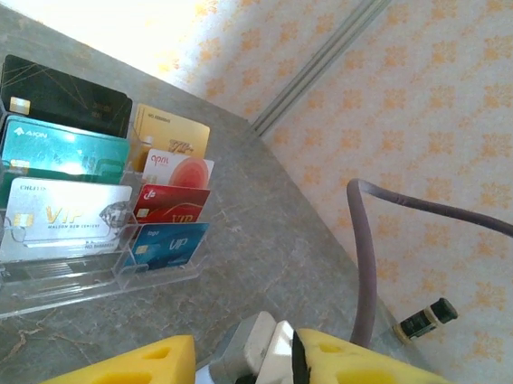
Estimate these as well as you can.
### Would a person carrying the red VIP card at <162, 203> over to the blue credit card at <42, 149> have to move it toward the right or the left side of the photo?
left

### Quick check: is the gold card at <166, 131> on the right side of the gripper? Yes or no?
No

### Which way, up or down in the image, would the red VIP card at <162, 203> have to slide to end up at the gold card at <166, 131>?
up

